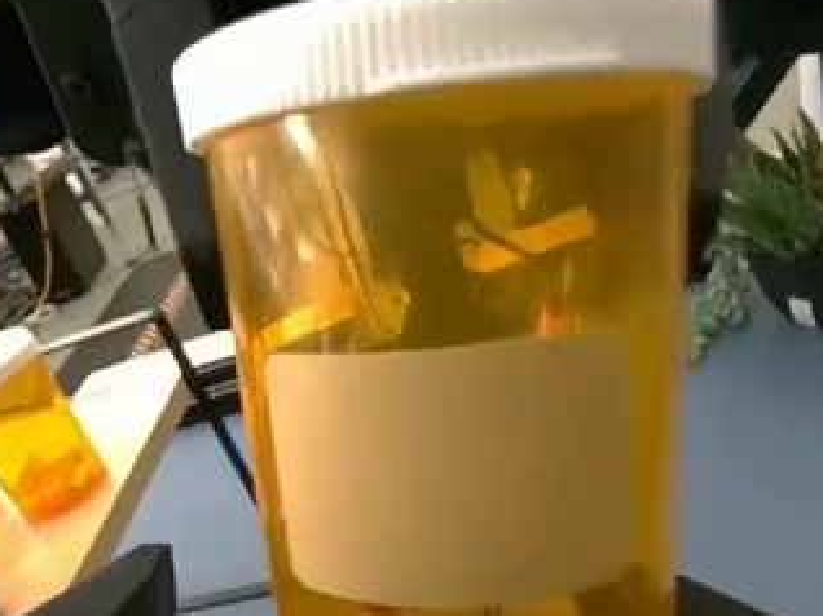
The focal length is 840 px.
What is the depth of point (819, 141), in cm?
42.7
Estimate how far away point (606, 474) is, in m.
0.07
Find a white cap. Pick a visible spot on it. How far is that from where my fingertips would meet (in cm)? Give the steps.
Where the fingertips would meet: pixel (383, 581), depth ≈ 11.0 cm
White cap: pixel (531, 22), depth ≈ 5.5 cm
Ahead = object depth − fingertip depth = 5.5 − 11.0 = -5.5 cm
Right of the fingertips ≈ 0.5 cm
Down from the fingertips ≈ -4.6 cm
Distance = √(ahead² + right² + down²) = √((-5.5)² + 0.5² + (-4.6)²) = 7.2 cm
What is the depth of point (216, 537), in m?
0.55
